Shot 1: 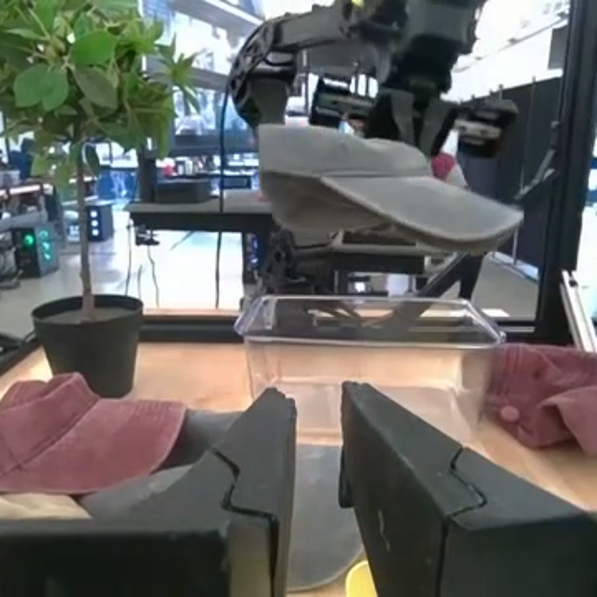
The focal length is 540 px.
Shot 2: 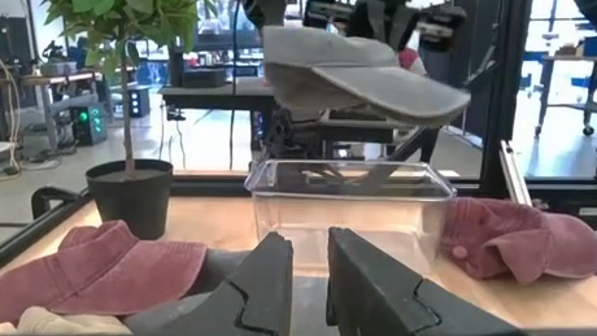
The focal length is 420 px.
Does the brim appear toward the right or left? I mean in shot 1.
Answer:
left
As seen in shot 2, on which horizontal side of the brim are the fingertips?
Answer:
right
